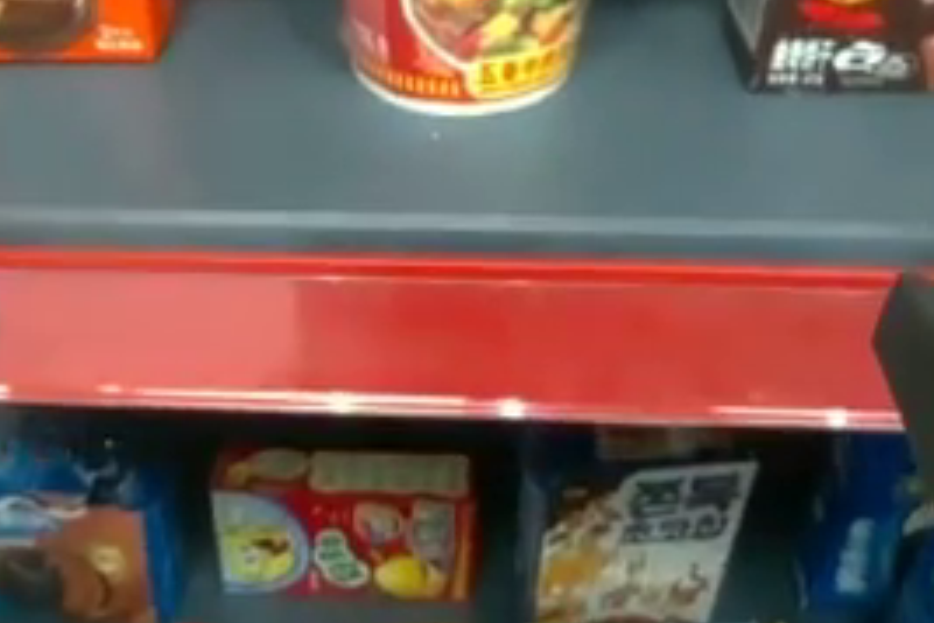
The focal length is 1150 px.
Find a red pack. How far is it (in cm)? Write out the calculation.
Position in the image: (337, 519)
Opposite edges: (213, 520), (472, 528)
Span in the image = √((472 − 213)² + (528 − 520)²) = 259 px
Physical span ≈ 15.6 cm
Depth = focal length × physical span / span in the image = 1150 × 15.6 / 259 = 69.3 cm
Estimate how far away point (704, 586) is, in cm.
65.5
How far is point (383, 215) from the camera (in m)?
0.293
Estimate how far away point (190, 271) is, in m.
0.290
